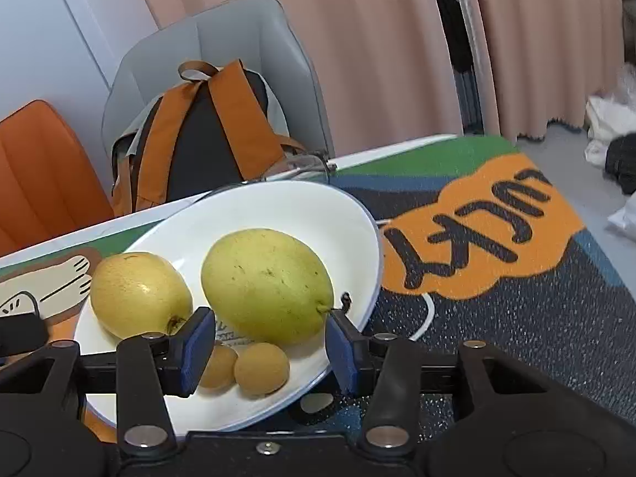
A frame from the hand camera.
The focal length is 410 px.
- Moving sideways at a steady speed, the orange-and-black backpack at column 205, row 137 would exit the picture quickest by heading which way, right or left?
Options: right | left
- left
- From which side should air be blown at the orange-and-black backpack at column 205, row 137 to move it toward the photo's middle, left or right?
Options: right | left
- left
